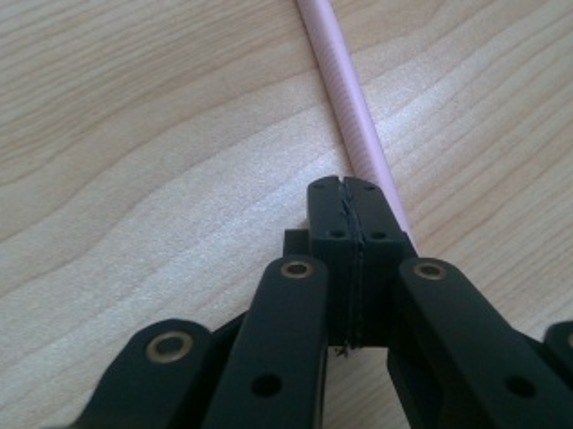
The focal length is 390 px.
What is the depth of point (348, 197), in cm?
9.5
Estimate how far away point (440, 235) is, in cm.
12.0
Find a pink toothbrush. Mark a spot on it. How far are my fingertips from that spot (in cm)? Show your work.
Where the fingertips would meet: at (350, 223), depth ≈ 11.2 cm
Pink toothbrush: at (352, 116), depth ≈ 12.1 cm
Forward = object depth - fingertip depth = 12.1 - 11.2 = 0.9 cm
Right of the fingertips ≈ 0.2 cm
Down from the fingertips ≈ -3.3 cm
Distance = √(forward² + right² + down²) = √(0.9² + 0.2² + (-3.3)²) = 3.4 cm
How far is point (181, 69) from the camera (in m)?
0.122
